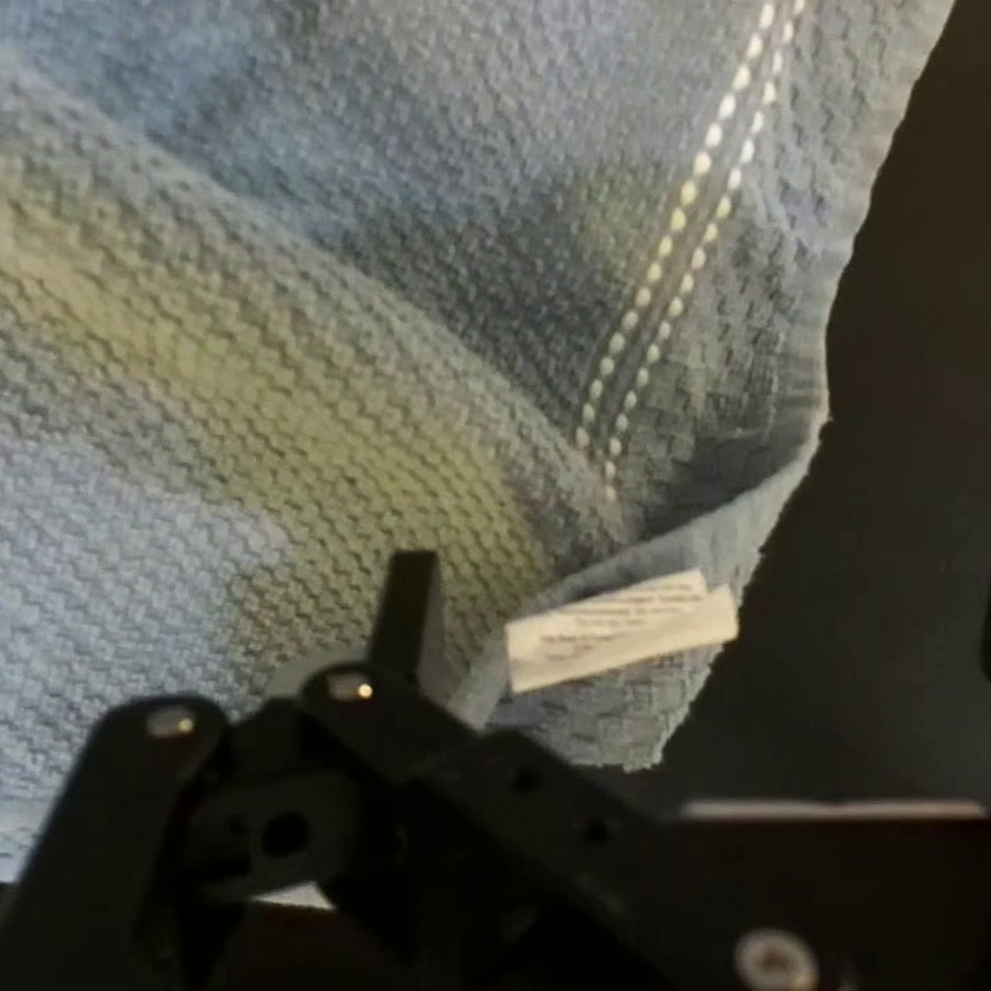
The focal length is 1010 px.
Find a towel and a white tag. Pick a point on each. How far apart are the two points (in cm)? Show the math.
Towel: at (180, 300), depth: about 16.7 cm
White tag: at (658, 617), depth: about 21.9 cm
Gap across the image: about 10.4 cm
Depth gap = 21.9 - 16.7 = 5.2 cm
Distance = sqrt(gap across the image^2 + depth gap^2) = sqrt(10.4^2 + 5.2^2) = 11.6 cm
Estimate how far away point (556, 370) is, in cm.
21.2
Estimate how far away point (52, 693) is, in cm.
18.3
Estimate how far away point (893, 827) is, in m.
0.095
